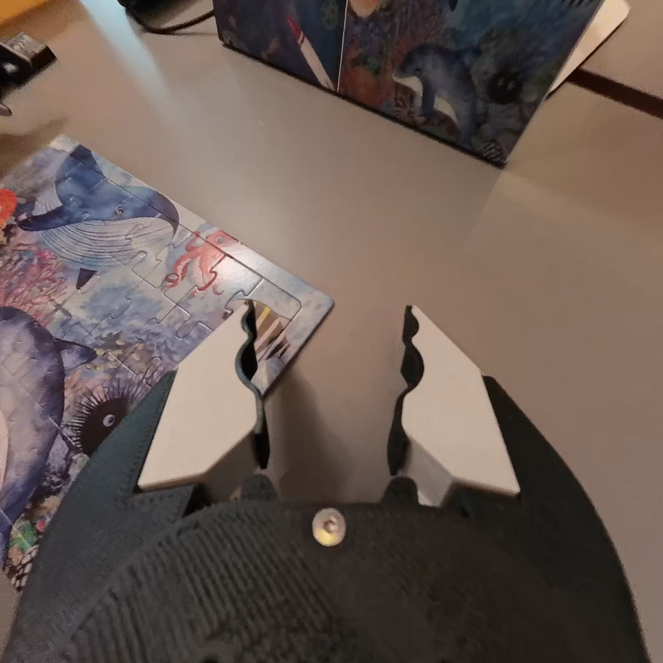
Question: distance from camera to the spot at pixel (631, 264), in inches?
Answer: roughly 6.8 inches

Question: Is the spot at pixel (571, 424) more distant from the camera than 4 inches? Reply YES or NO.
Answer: YES

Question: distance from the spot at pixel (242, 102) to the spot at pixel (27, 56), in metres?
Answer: roughly 0.241 metres

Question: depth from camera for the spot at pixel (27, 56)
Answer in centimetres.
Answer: roughly 28.5 centimetres

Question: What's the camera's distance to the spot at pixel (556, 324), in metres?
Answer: roughly 0.165 metres

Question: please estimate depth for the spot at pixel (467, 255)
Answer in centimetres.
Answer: roughly 18.4 centimetres

